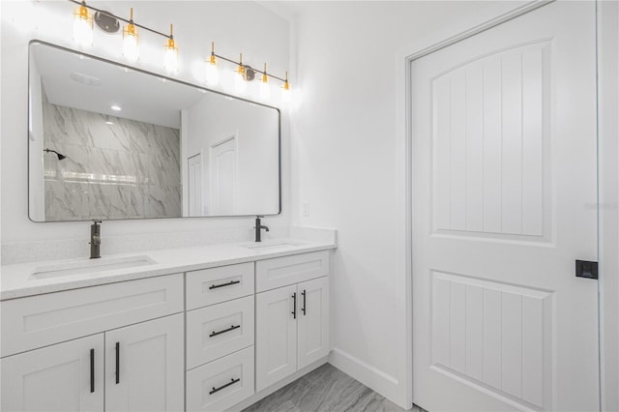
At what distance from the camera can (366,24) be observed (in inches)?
74.0

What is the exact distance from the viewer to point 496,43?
1.37m

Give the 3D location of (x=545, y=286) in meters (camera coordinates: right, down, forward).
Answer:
(1.01, 0.34, 1.24)

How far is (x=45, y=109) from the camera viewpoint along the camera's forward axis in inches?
58.5

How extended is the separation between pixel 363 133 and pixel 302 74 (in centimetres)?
87

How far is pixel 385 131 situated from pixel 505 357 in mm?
1321

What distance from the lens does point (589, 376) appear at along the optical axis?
44.9 inches

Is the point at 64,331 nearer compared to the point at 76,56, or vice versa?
the point at 64,331

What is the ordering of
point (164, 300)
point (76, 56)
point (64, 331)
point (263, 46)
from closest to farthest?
point (64, 331) < point (164, 300) < point (76, 56) < point (263, 46)

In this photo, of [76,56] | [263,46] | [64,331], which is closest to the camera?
[64,331]

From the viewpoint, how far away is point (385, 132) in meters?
1.78

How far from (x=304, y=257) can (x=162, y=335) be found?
898mm

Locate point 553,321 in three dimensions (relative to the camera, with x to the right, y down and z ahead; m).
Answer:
(1.03, 0.49, 1.23)

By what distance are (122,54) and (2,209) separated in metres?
1.01

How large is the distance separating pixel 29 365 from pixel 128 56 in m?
1.54

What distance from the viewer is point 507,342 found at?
135cm

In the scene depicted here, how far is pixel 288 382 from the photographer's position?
6.11ft

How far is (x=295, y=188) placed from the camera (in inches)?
95.5

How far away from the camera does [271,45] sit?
2367 mm

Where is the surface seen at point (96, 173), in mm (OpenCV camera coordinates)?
(-1182, -180, 1611)

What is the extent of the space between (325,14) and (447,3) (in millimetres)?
958

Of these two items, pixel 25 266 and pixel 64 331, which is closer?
pixel 64 331

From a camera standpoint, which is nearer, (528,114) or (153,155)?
(528,114)
